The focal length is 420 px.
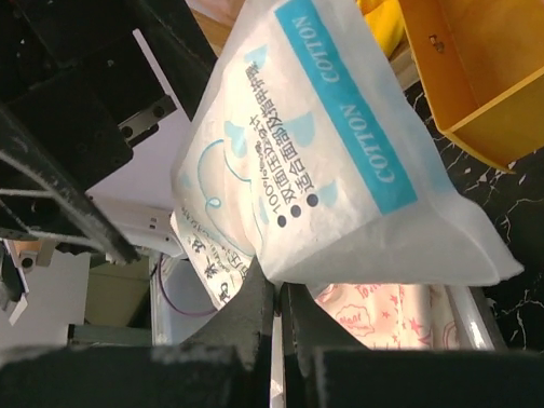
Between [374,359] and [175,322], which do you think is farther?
[175,322]

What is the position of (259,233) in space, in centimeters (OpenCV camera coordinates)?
(-0.3, 0.9, 12.1)

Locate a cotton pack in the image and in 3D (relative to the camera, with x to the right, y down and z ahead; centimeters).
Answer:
[334, 143], at (1.5, -1.5, 10.4)

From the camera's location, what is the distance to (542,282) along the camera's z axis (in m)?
0.346

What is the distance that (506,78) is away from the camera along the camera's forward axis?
1.007 ft

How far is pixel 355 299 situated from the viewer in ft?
1.230

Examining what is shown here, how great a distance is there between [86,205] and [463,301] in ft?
0.848

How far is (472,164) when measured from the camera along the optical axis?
0.432m

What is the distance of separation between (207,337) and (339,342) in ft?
0.080

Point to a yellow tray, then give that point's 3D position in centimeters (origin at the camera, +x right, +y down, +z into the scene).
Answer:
[485,68], at (16.6, -10.6, 32.4)

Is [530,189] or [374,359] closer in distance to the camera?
[374,359]

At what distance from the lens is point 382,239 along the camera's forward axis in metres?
0.101

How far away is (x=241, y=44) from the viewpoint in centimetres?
12.2

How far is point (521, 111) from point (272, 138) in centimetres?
18.9

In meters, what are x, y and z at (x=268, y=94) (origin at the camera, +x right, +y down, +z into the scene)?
(-0.001, -0.030, 0.116)

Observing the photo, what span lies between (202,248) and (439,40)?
27.6cm

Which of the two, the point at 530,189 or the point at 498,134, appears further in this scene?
the point at 530,189

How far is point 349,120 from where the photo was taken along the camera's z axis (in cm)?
10.3

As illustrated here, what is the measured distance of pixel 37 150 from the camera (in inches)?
5.61
